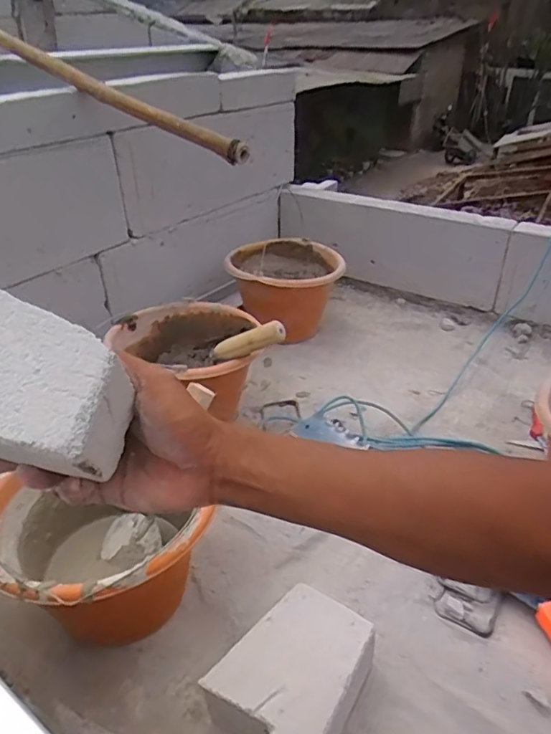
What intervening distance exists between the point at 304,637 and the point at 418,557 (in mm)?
283

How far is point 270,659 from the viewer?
537 mm

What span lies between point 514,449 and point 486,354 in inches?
11.42

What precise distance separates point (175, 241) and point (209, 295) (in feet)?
0.594

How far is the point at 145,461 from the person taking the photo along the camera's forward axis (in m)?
0.347

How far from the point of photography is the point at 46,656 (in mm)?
619

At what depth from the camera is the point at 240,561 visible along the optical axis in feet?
2.308

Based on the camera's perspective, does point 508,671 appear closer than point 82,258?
Yes

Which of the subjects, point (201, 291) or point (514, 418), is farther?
point (201, 291)

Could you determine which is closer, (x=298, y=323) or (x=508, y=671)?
(x=508, y=671)

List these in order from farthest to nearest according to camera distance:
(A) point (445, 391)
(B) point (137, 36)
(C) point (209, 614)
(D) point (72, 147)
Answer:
(B) point (137, 36), (A) point (445, 391), (D) point (72, 147), (C) point (209, 614)

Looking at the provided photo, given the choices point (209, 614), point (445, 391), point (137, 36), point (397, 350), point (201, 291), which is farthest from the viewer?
point (137, 36)

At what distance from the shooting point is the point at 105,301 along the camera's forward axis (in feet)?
3.425

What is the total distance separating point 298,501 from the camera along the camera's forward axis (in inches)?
13.23

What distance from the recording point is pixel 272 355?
1147mm

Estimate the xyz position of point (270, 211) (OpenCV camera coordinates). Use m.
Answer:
(-0.015, -0.429, 1.481)

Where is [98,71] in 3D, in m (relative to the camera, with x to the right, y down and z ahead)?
(-0.545, -0.912, 1.660)

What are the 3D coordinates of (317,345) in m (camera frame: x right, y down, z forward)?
(0.093, -0.047, 1.197)

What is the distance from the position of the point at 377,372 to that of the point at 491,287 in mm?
372

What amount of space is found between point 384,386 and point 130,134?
0.661 meters

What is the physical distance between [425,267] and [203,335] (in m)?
0.622

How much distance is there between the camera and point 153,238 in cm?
111.9

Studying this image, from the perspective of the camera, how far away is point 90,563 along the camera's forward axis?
26.14 inches
